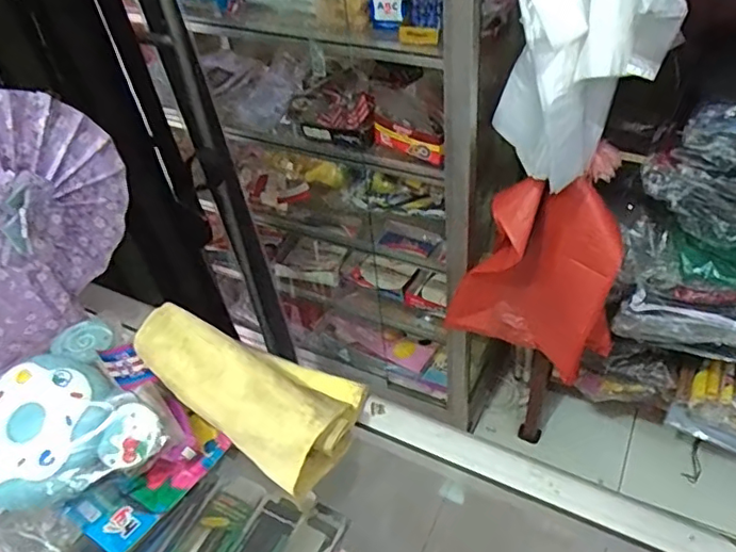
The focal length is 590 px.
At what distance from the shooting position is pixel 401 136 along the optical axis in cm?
108.6

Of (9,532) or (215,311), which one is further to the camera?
(215,311)

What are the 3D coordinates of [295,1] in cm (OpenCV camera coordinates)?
(-12.6, -48.9, 107.9)

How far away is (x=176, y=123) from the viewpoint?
1.096 m

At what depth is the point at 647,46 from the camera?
0.682m

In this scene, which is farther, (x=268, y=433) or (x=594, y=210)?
(x=594, y=210)

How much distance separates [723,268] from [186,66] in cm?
93.5

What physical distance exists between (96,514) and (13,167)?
0.837ft

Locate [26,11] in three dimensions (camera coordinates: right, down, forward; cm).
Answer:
(-47.7, -37.1, 87.7)

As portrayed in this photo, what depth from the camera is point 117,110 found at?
983mm

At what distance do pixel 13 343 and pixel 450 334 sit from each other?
2.881 feet

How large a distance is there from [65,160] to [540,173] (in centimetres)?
66.5

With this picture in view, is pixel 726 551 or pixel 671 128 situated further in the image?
pixel 671 128

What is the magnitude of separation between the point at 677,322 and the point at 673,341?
41 mm

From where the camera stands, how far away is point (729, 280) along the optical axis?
948 mm

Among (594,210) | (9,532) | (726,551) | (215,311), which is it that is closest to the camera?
(726,551)

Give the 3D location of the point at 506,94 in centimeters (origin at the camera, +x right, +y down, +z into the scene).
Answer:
(22.6, -29.4, 95.2)

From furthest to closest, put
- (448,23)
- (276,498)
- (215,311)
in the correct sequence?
(215,311) > (448,23) > (276,498)

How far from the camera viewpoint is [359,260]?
1.504m

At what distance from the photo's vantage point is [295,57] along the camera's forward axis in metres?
1.347

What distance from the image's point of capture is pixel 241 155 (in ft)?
5.019

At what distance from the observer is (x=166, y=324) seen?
44.9 cm

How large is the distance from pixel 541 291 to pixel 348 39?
563 mm
